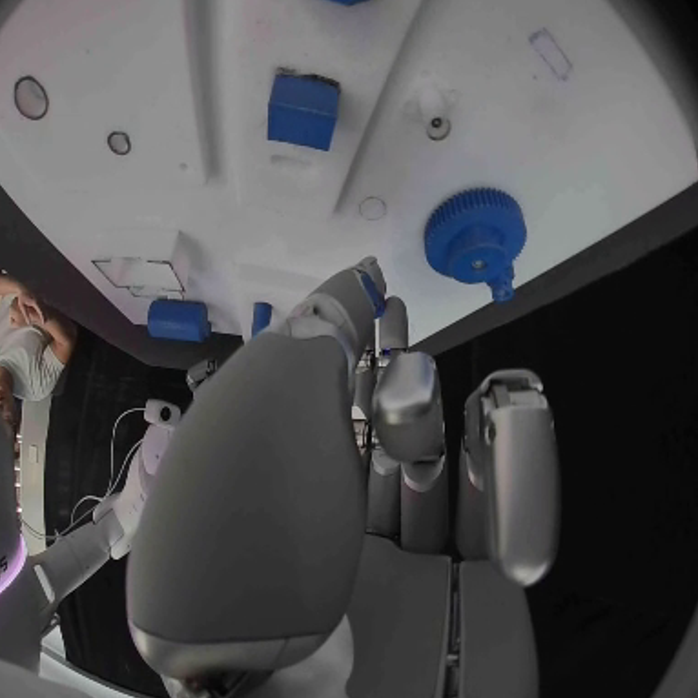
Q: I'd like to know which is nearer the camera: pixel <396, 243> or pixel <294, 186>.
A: pixel <294, 186>
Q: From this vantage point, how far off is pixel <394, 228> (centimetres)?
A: ~14 cm
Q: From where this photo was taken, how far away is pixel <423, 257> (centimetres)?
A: ~17 cm
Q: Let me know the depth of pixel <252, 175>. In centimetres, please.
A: ~10 cm
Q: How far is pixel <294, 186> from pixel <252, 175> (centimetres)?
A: ~2 cm
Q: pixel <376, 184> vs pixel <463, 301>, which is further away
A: pixel <463, 301>
